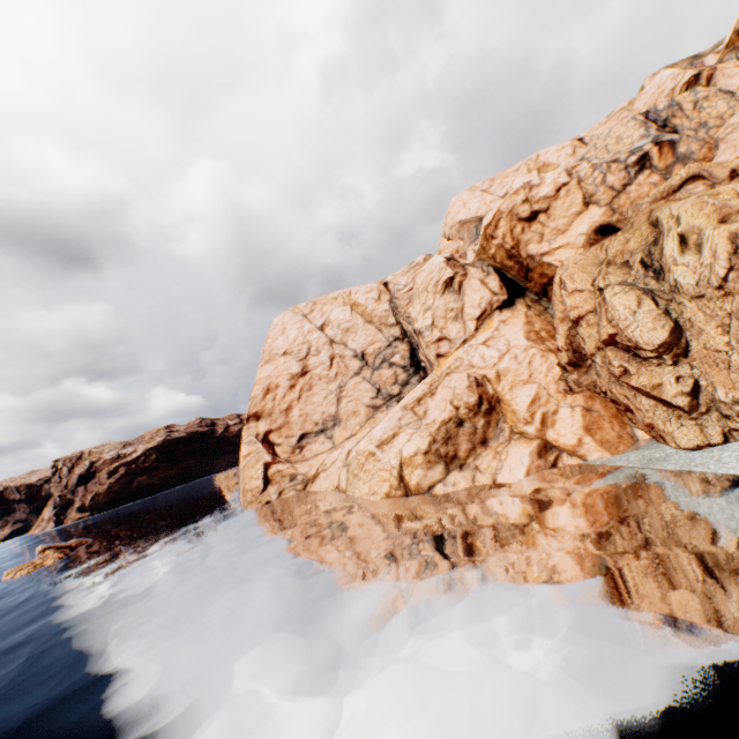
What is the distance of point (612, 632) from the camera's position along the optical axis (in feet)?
36.8

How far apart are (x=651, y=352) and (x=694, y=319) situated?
2613 mm

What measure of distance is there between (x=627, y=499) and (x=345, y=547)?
635 inches

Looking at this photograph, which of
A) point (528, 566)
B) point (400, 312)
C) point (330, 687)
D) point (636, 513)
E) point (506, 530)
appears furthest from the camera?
point (400, 312)

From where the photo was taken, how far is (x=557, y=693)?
9.85 m

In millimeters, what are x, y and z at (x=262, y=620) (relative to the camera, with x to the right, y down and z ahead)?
(-5190, 12203, 17953)

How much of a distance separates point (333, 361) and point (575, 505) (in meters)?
43.3

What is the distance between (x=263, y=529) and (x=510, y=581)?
24.3m

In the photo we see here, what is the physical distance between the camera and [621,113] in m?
54.1

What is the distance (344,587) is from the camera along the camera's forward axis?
1875cm

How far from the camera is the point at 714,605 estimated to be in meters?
11.1

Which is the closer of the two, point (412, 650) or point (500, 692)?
point (500, 692)

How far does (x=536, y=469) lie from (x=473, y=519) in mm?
7730

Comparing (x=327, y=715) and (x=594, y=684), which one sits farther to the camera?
(x=327, y=715)

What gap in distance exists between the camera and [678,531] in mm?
15023

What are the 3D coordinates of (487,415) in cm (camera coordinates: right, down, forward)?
(1011, 390, 3156)

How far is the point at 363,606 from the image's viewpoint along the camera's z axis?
1656 centimetres

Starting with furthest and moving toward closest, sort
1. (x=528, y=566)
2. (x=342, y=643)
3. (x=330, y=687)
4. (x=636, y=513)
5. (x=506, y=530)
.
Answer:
(x=506, y=530)
(x=636, y=513)
(x=528, y=566)
(x=342, y=643)
(x=330, y=687)

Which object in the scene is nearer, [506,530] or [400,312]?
[506,530]

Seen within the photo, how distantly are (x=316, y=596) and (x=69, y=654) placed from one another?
48.5 ft

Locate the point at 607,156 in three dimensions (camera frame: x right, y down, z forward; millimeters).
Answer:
(24703, -22072, 38281)

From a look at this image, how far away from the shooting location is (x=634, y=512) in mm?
17500

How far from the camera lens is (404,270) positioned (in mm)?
59000
